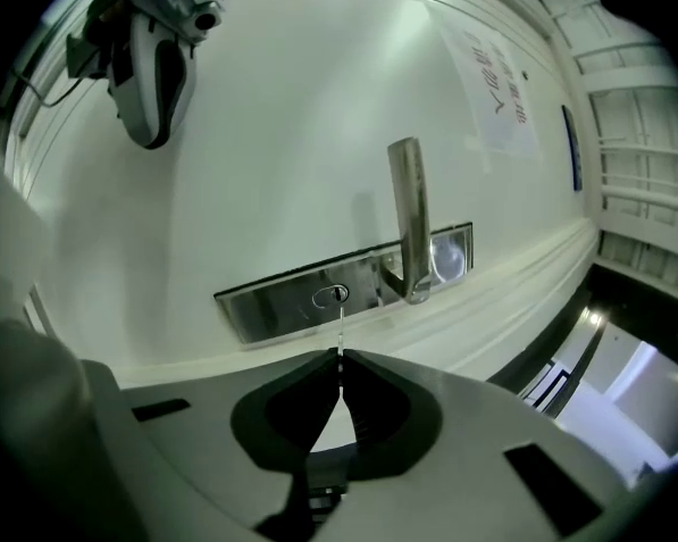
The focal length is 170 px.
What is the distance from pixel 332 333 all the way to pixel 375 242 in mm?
114

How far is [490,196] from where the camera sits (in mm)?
190

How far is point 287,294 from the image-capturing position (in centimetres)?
17.5

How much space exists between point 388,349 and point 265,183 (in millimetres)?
221

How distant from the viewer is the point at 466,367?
0.215 m

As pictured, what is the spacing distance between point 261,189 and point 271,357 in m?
0.185

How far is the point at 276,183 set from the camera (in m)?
0.152

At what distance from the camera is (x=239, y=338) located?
0.186 meters

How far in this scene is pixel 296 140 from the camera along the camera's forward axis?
14.2 cm

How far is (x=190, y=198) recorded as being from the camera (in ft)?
0.455

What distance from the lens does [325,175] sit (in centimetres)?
15.7

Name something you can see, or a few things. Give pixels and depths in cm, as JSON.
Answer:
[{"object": "lever handle", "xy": [407, 216], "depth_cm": 11.5}, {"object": "round keyhole", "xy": [334, 295], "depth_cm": 18.2}, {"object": "thin silver key", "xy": [341, 332], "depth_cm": 18.7}, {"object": "steel lock plate", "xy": [273, 302], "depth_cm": 17.5}]

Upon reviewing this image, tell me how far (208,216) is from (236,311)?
10.7 cm

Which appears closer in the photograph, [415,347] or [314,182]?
[314,182]

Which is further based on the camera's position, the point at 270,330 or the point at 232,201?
the point at 270,330

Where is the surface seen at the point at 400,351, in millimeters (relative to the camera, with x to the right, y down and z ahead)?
(71, 94, 183)

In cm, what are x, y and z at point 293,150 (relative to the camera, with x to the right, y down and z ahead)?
(-4.5, -11.8, 14.5)
